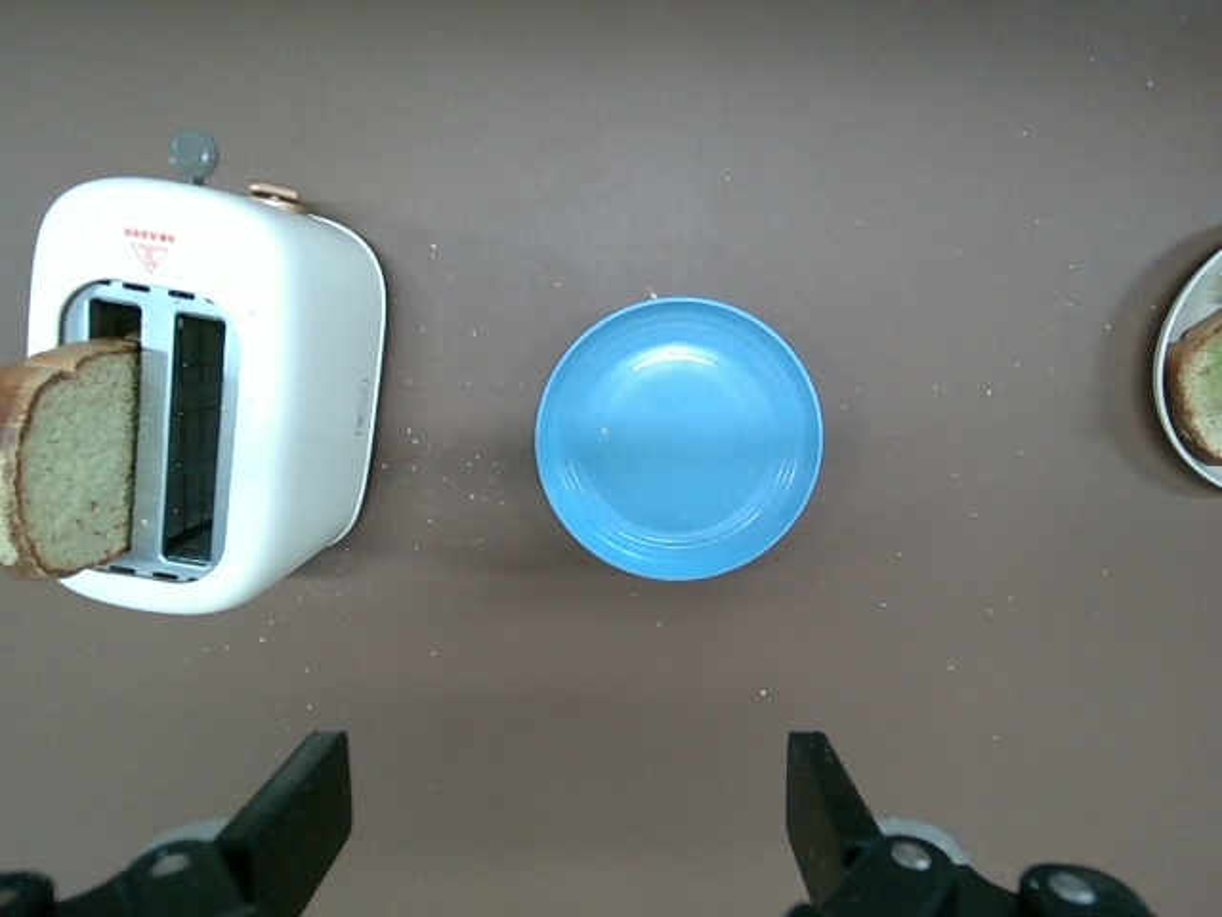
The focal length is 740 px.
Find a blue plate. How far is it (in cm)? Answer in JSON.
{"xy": [680, 421], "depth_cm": 52.5}
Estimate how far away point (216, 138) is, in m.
0.490
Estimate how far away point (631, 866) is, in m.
0.603
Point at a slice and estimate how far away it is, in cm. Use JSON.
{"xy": [69, 402], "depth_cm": 32.3}
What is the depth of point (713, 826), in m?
0.596
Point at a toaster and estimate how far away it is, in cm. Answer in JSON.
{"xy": [252, 297], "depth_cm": 35.7}
